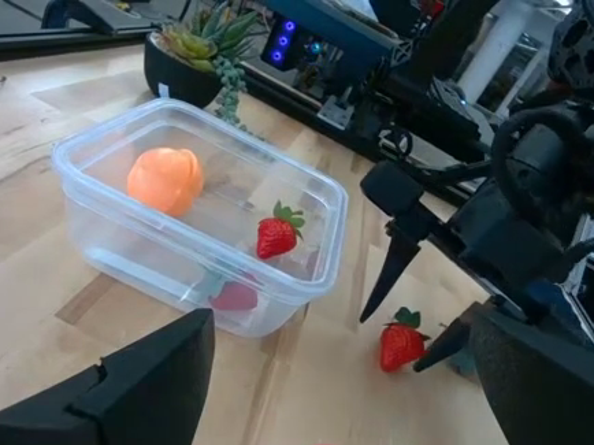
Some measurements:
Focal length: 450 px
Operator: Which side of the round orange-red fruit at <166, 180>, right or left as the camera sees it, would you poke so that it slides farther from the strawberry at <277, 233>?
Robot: right
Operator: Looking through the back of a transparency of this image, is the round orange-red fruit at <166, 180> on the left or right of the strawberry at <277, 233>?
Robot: right
